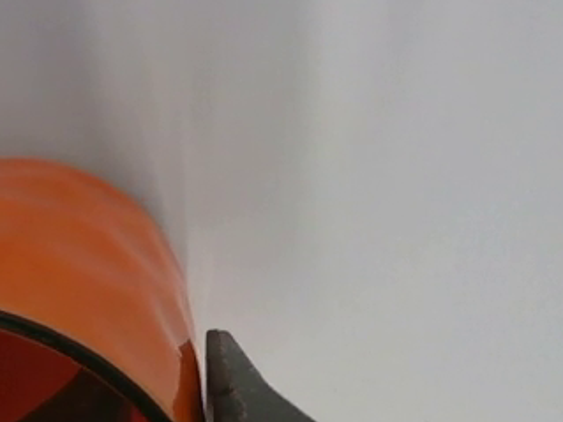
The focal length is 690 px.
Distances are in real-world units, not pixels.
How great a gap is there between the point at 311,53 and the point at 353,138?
0.074 feet

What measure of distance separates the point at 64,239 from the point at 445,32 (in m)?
0.098

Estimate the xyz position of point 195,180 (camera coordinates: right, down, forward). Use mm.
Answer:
(-21, -7, 166)

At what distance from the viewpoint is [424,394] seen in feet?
0.655

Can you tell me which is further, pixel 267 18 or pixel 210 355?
pixel 267 18

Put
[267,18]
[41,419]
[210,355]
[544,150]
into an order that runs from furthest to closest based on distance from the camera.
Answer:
1. [544,150]
2. [267,18]
3. [210,355]
4. [41,419]

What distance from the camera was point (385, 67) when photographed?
0.538ft

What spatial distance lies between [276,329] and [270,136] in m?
0.052

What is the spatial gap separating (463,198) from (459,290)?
2.6cm

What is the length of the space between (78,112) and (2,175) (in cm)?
2.5

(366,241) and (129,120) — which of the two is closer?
(129,120)

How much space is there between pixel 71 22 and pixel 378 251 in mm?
93

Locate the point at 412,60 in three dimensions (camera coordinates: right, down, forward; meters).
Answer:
(0.029, -0.034, 0.165)

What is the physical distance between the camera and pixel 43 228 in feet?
0.382

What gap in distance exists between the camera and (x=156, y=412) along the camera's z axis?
96 mm

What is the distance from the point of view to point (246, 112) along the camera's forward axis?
162 millimetres

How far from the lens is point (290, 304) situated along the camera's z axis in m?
0.182

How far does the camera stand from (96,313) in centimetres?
10.0

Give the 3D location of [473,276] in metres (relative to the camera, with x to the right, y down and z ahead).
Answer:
(0.049, 0.017, 0.188)

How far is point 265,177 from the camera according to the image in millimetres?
169

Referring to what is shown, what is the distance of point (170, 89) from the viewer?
0.157 meters

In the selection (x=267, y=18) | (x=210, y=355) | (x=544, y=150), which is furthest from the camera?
(x=544, y=150)

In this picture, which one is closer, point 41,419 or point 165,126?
point 41,419
